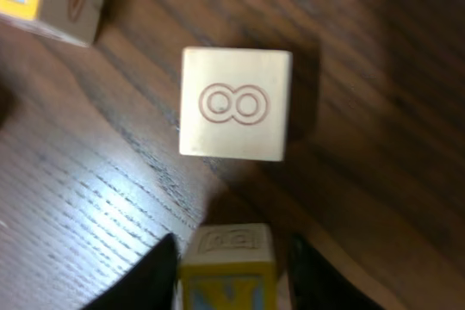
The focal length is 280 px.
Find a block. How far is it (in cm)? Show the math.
Pixel: (235, 87)
Edge pixels: (232, 158), (237, 49)
Size in the image = sqrt((237 - 232)^2 + (158 - 49)^2) = 109 px
True size ≈ 3.0 cm
Distance from the camera = focal length * true size / size in the image = 280 * 3.0 / 109 = 7.7 cm
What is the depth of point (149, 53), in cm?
10.7
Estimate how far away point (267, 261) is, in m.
0.079
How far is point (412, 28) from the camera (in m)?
0.100
